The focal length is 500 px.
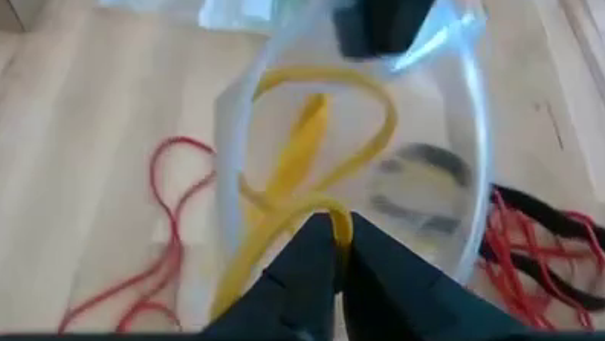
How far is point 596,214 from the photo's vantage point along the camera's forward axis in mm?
302

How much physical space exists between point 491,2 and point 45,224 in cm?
36.2

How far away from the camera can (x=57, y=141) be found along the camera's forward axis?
0.31m

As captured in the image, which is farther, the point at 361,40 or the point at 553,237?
the point at 553,237

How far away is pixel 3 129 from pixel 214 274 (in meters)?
0.17

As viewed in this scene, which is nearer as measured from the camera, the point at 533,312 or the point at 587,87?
the point at 533,312

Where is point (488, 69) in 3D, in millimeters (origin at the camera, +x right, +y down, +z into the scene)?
(135, -74, 359)

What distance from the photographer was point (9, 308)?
259 mm

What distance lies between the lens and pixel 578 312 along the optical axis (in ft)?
0.88

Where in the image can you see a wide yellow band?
(294, 156)

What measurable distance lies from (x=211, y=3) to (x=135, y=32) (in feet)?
0.20

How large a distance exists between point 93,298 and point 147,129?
0.11 meters

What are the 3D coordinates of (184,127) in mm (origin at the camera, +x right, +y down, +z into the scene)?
(-77, -28, 322)

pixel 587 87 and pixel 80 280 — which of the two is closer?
pixel 80 280

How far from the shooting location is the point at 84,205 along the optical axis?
0.952 feet

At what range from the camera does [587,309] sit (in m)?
0.27

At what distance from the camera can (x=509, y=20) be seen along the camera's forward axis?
387mm

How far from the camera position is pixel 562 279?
0.28 m
